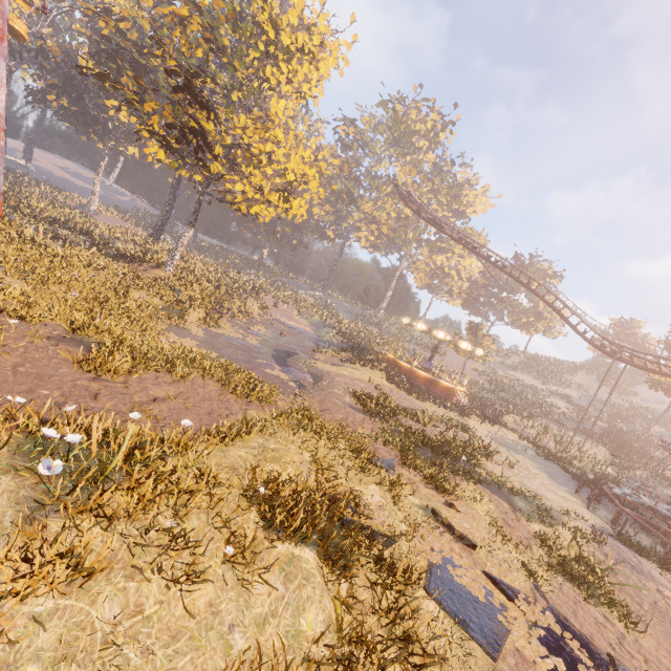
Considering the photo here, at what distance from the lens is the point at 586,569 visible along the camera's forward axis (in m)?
9.30

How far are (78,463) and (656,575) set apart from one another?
15.9 meters

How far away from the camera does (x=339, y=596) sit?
4.78 metres

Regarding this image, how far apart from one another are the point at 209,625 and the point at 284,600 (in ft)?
3.58

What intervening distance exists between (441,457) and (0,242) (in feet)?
69.2

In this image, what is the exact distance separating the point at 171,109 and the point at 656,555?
2943 cm

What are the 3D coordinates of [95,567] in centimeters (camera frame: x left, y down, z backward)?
(263, 255, -369)

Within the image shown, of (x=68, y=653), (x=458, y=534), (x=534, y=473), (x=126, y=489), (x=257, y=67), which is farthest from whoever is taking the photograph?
(x=257, y=67)

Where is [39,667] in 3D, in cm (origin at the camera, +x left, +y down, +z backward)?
(258, 289, -292)

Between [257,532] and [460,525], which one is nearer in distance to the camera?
[257,532]

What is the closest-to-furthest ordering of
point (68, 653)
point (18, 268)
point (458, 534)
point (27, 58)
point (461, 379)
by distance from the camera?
1. point (68, 653)
2. point (458, 534)
3. point (18, 268)
4. point (461, 379)
5. point (27, 58)

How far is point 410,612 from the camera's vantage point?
4.82 metres

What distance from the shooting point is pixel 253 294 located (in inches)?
1400

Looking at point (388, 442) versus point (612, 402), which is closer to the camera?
point (388, 442)

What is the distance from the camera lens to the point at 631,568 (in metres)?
10.3

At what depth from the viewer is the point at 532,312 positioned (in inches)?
2208

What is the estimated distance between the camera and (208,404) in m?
9.22

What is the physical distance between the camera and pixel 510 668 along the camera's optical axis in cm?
521

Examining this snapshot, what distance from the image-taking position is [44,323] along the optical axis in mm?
9445

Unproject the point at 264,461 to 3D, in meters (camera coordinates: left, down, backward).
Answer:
(1.44, 2.56, -6.81)

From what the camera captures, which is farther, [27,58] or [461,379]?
[27,58]

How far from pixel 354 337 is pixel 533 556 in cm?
3008

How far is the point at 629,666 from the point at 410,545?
4.54 metres
